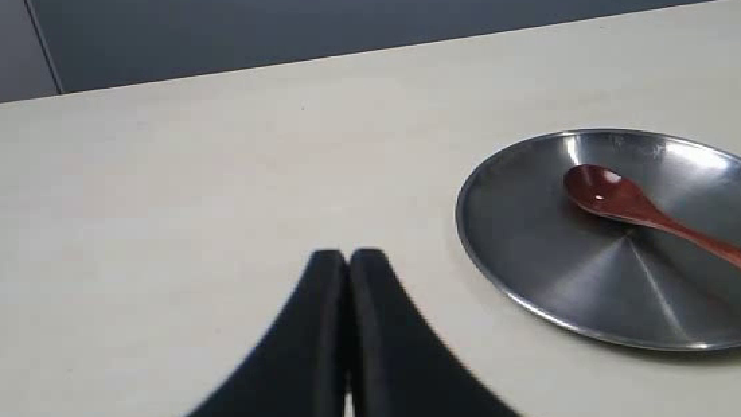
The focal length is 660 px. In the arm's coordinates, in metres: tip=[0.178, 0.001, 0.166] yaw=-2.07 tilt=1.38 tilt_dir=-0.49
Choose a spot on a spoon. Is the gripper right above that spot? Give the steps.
Spoon: at (600, 190)
Going straight down, the gripper lands: below the image
Gap right in the image ~ 0.153 m
Gap up in the image ~ 0.253 m
Image right, in the arm's axes = (cos(yaw), sin(yaw)) = (cos(-2.07), sin(-2.07)) = (-0.479, -0.878)
Image up, in the arm's axes = (-sin(yaw), cos(yaw)) = (0.878, -0.479)
Move = gap right * image right + gap up * image up = 0.153 * (-0.479, -0.878) + 0.253 * (0.878, -0.479) = (0.149, -0.256) m
Goal = tip + move = (0.178, 0.001) + (0.149, -0.256) = (0.327, -0.255) m
Distance to move = sqrt(0.149**2 + (-0.256)**2) = 0.296 m
Lined up (within 0.02 m)? 0.296 >= 0.02, so no
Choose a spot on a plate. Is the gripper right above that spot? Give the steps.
Plate: at (615, 281)
Going straight down, the gripper lands: below the image
Gap right in the image ~ 0.138 m
Gap up in the image ~ 0.180 m
Image right, in the arm's axes = (cos(yaw), sin(yaw)) = (cos(-2.07), sin(-2.07)) = (-0.479, -0.878)
Image up, in the arm's axes = (-sin(yaw), cos(yaw)) = (0.878, -0.479)
Move = gap right * image right + gap up * image up = 0.138 * (-0.479, -0.878) + 0.180 * (0.878, -0.479) = (0.092, -0.207) m
Goal = tip + move = (0.178, 0.001) + (0.092, -0.207) = (0.270, -0.206) m
Distance to move = sqrt(0.092**2 + (-0.207)**2) = 0.227 m
Lined up (within 0.02 m)? 0.227 >= 0.02, so no
